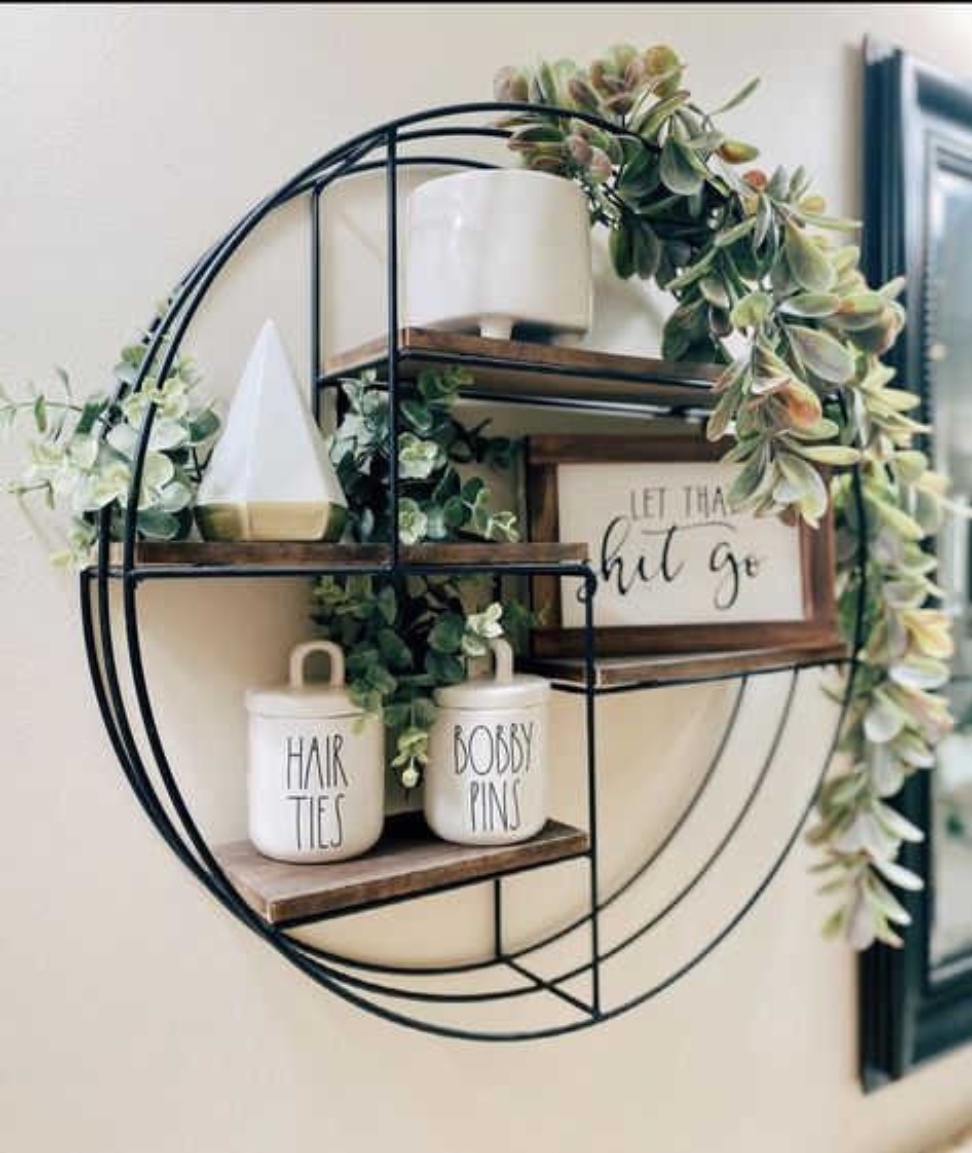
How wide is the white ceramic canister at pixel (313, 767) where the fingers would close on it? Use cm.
It's about 8.9 centimeters across.
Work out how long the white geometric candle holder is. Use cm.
It's about 14.1 centimeters long.
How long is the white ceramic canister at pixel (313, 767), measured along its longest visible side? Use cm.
It comes to about 14.7 centimeters.
